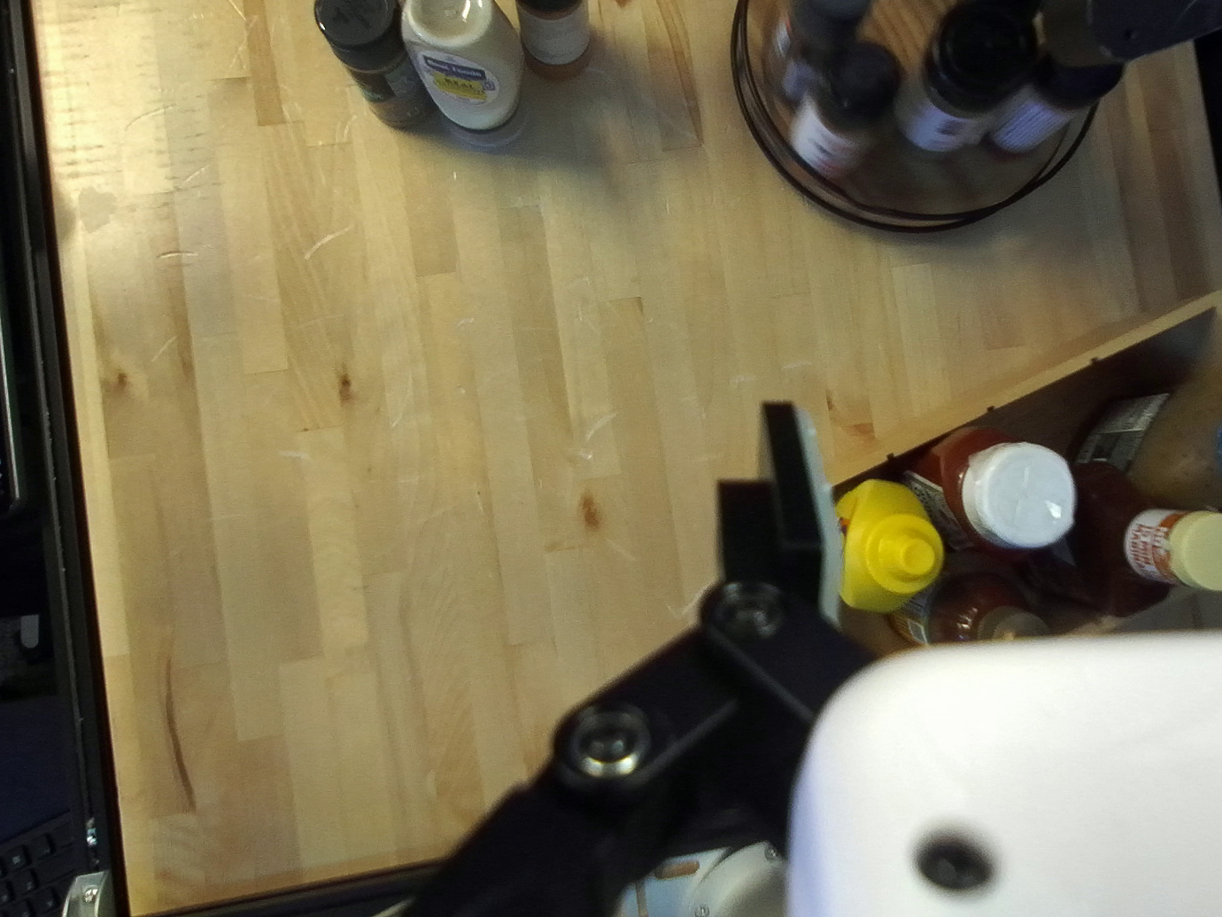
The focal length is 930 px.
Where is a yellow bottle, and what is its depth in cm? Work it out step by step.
Location: (891, 549)
Edge pixels: (887, 481), (894, 609)
Size in pixels = √((894 - 887)² + (609 - 481)²) = 128 px
Real size ≈ 6.7 cm
Distance = focal length × real size / size in pixels = 930 × 6.7 / 128 = 48.7 cm
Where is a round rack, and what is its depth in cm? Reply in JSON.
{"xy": [915, 190], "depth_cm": 60.1}
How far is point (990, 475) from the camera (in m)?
0.457
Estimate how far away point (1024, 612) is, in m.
0.471
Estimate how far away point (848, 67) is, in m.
0.499
